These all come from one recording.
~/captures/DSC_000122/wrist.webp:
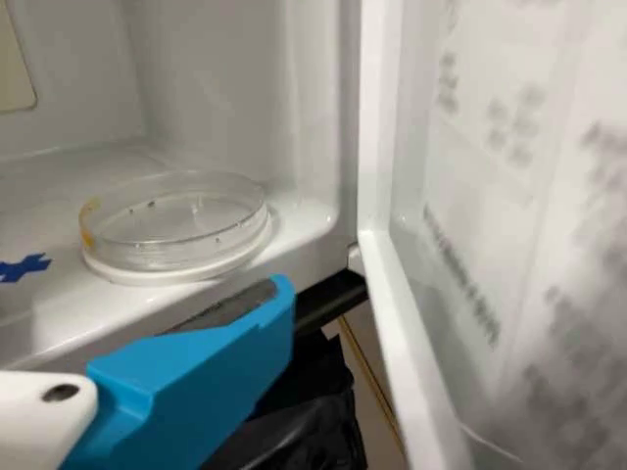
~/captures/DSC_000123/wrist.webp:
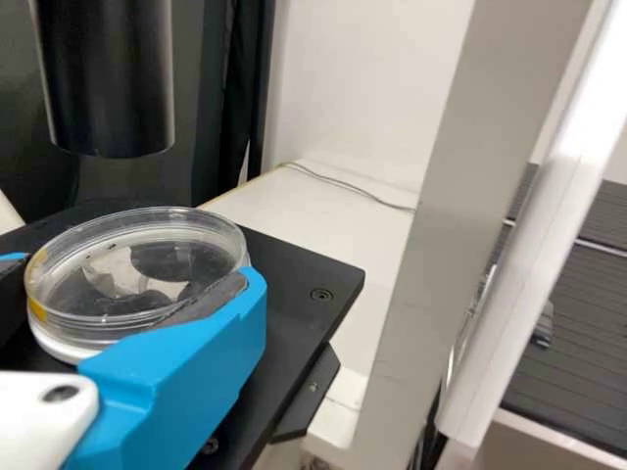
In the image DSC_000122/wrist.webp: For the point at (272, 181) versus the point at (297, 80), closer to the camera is the point at (297, 80).
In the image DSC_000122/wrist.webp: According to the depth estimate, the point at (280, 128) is 23.9cm from the camera.
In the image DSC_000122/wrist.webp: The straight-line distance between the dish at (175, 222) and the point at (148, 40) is 16.3cm.
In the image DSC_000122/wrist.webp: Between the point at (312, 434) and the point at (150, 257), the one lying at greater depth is the point at (312, 434).
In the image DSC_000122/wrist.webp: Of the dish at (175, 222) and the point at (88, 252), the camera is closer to the point at (88, 252).
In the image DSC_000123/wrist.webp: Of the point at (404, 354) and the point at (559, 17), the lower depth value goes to the point at (559, 17).
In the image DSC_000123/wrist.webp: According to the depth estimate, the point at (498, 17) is 9.4cm from the camera.
